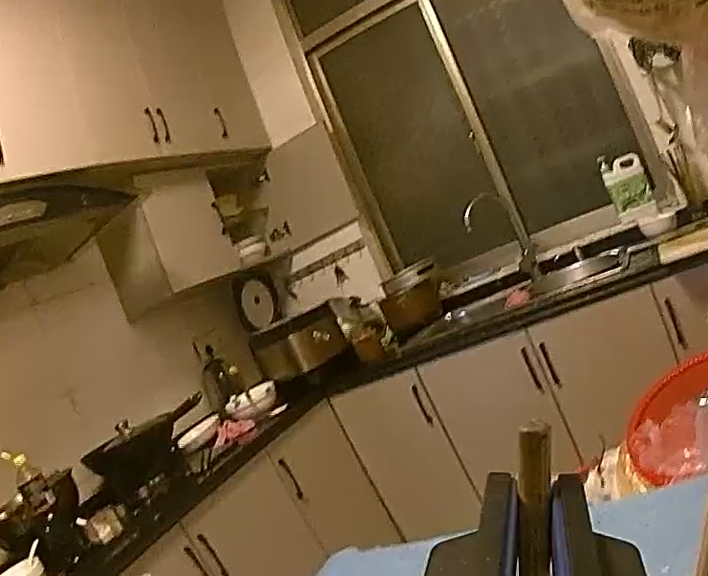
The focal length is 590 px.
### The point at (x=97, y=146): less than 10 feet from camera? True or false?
true

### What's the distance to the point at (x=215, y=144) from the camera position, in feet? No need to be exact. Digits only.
7

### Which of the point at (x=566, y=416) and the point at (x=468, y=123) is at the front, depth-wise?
point at (x=566, y=416)

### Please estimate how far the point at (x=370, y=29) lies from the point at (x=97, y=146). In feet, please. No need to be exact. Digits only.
4

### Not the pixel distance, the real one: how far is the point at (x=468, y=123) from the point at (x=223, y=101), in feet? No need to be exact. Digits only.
3

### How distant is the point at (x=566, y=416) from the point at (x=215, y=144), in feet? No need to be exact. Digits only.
5

